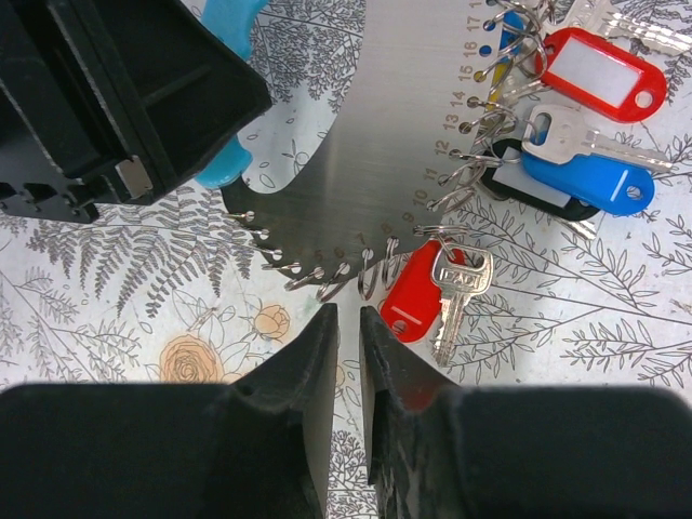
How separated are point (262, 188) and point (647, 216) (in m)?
0.162

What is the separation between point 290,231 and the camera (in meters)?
0.163

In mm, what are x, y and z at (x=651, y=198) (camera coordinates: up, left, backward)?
(24, -109, -151)

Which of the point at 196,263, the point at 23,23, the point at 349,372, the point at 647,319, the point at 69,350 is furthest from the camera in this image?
the point at 69,350

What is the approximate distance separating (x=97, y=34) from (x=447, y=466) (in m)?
0.112

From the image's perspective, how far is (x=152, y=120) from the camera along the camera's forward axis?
119mm

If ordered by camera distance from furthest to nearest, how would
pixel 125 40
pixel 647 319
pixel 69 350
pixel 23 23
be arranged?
1. pixel 69 350
2. pixel 647 319
3. pixel 125 40
4. pixel 23 23

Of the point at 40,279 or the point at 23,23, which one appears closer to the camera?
the point at 23,23

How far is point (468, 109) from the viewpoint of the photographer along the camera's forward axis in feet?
0.472

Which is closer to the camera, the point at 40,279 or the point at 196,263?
the point at 196,263

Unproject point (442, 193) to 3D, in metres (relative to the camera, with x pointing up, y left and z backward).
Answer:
(0.025, -0.032, -0.146)

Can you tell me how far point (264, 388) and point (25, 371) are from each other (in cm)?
26.2

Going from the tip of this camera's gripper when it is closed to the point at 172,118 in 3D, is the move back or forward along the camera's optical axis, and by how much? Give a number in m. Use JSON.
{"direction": "back", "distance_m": 0.022}

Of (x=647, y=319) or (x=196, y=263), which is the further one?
(x=196, y=263)

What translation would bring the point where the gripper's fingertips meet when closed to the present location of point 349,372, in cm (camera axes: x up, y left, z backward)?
(-3.1, -0.1, -4.4)

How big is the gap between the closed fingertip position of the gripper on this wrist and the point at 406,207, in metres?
0.044

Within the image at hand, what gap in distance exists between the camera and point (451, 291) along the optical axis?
0.580 feet

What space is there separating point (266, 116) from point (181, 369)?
13.7 cm

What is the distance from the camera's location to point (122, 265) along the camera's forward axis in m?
0.233

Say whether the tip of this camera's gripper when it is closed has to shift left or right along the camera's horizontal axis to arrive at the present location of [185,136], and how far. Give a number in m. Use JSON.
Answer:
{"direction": "left", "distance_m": 0.051}

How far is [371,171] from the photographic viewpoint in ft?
0.502

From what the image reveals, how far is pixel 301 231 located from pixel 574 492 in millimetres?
141

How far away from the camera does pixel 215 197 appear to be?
0.214 meters

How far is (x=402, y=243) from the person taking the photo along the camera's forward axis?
149 millimetres

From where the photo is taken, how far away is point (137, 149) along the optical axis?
0.344ft

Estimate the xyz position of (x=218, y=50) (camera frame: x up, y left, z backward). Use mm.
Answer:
(73, 45, -144)

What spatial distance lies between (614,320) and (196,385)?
0.556 ft
